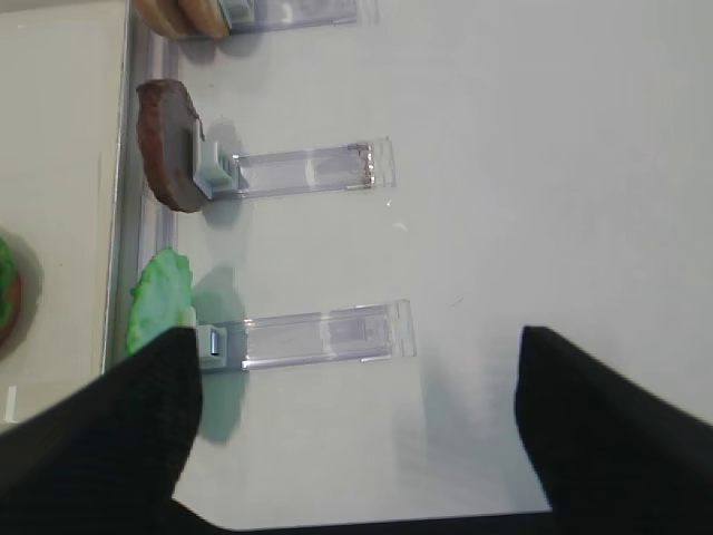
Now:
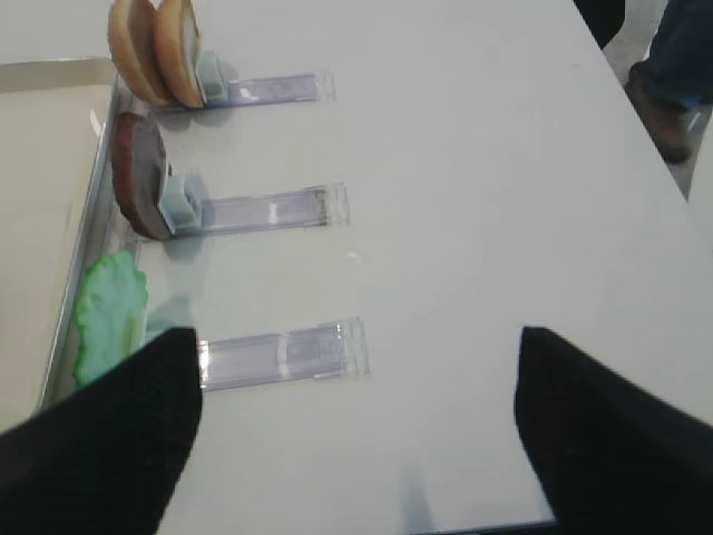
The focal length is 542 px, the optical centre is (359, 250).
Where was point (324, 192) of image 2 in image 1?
[368, 149]
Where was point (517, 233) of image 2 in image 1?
[578, 200]
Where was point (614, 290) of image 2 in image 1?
[677, 271]
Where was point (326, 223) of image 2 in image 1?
[371, 186]
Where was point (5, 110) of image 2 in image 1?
[13, 37]
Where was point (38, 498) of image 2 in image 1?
on the gripper
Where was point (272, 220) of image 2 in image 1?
[312, 182]
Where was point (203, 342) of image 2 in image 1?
[248, 320]
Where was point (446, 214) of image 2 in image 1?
[500, 175]
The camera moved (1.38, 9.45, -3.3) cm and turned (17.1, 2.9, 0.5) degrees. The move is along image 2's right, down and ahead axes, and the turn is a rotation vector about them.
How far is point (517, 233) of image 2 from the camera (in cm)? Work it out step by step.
In image 1: (578, 200)
Lens distortion: small
Without the rotation = (578, 200) rotated by (-17.1, -2.9, -0.5) degrees = (550, 361)
Disparity in y = 361 - 233 = 128 px
Pixels from centre = 361 - 250 = 111 px
Depth = (focal length × move down - pixels from centre × move ahead) / disparity = (542 × 9.45 - 111 × (-3.3)) / 128 = (5121.9 - (-366.3)) / 128 = 5488.2 / 128 = 42.9 cm
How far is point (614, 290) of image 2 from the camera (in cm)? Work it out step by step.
In image 1: (677, 271)
Lens distortion: small
Without the rotation = (677, 271) rotated by (-17.1, -2.9, -0.5) degrees = (659, 434)
Disparity in y = 434 - 290 = 144 px
Pixels from centre = 434 - 250 = 184 px
Depth = (focal length × move down - pixels from centre × move ahead) / disparity = (542 × 9.45 - 184 × (-3.3)) / 144 = (5121.9 - (-607.2)) / 144 = 5729.1 / 144 = 39.8 cm
